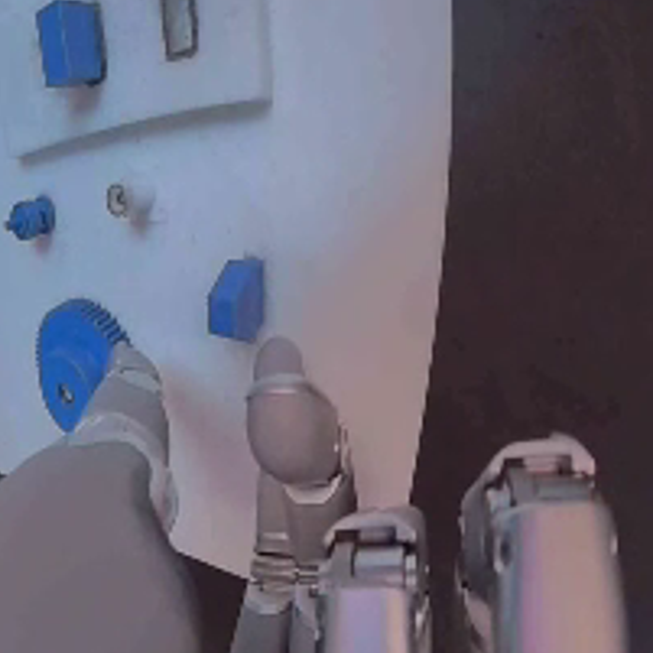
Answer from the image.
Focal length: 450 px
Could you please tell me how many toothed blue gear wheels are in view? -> Just one.
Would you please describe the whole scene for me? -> A grey robotic hand reaches over a white surface with a dark area beside it. Several blue parts rest on the white surface, along with a small pale piece. A raised white board near the top has a rectangular slot and a blue block.
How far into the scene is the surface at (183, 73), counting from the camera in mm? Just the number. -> 134
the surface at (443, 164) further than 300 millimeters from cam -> No.
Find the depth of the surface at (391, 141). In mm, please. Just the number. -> 133
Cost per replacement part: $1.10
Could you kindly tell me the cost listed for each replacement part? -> Each replacement part costs $1.10.
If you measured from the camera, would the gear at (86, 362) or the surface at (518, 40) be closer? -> surface at (518, 40)
